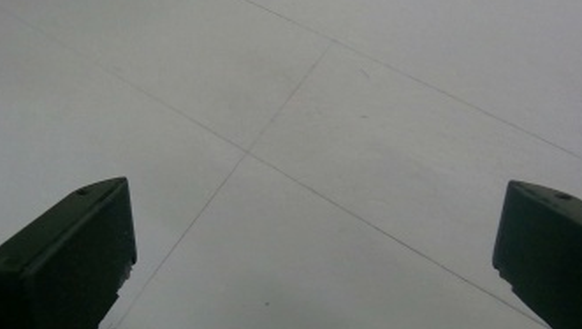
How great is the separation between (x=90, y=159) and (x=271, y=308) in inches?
4.82

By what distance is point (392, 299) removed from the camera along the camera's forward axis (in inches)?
6.81

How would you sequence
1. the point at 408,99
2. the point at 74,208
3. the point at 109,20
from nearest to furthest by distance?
the point at 74,208, the point at 408,99, the point at 109,20

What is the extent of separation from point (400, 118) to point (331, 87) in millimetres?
43

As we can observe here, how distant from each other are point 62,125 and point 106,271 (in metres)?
0.163

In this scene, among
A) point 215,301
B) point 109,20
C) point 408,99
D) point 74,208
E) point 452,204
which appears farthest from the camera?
point 109,20

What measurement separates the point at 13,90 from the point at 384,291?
23.2 centimetres

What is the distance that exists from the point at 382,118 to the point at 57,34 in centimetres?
20.7

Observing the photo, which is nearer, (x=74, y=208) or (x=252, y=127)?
(x=74, y=208)

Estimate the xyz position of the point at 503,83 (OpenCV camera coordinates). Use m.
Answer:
(0.124, -0.047, 0.227)

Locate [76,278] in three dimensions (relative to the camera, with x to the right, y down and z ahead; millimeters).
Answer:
(-39, 21, 67)

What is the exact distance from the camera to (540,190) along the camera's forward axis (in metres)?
0.086

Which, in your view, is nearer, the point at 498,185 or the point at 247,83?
the point at 498,185

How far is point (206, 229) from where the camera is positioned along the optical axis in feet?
0.606

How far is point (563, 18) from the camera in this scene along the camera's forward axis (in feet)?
0.820

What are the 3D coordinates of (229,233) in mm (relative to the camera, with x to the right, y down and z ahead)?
(-30, 33, 184)

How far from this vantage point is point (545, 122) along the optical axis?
0.216 meters

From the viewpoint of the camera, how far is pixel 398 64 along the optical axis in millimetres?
231

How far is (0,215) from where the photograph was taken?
0.604ft

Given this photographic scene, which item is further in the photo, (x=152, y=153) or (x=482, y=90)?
(x=482, y=90)

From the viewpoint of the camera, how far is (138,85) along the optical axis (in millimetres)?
221

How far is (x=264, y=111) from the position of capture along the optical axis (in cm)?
21.5

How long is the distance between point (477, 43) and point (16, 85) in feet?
0.912
